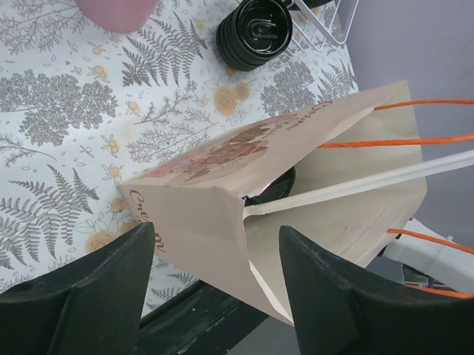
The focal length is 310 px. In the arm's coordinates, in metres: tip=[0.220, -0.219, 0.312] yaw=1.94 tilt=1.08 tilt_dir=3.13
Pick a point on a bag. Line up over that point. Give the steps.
Bag: at (349, 215)
Where the gripper would land: (85, 223)
Gap right in the image ~ 0.213 m
Gap up in the image ~ 0.011 m
Image right, in the arm's axes = (cos(yaw), sin(yaw)) = (cos(1.94), sin(1.94)) = (-0.361, 0.933)
Image up, in the arm's axes = (-sin(yaw), cos(yaw)) = (-0.933, -0.361)
Move = gap right * image right + gap up * image up = 0.213 * (-0.361, 0.933) + 0.011 * (-0.933, -0.361) = (-0.087, 0.195) m
New position = tip + move = (0.220, -0.219) + (-0.087, 0.195) = (0.133, -0.024) m
Distance to move = sqrt((-0.087)**2 + 0.195**2) = 0.214 m
Lined up to begin with (within 0.02 m)? 0.214 >= 0.02, so no
